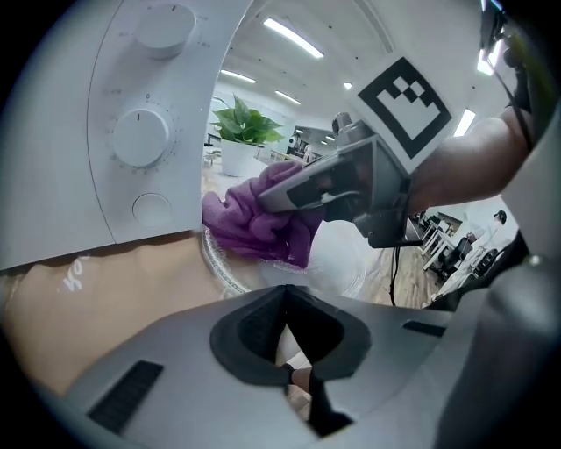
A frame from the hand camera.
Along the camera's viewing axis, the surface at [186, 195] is 4.2 inches out.
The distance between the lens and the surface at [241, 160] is 13.4 inches.
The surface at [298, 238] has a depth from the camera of 5.8 inches.
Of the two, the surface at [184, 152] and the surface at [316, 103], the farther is the surface at [316, 103].
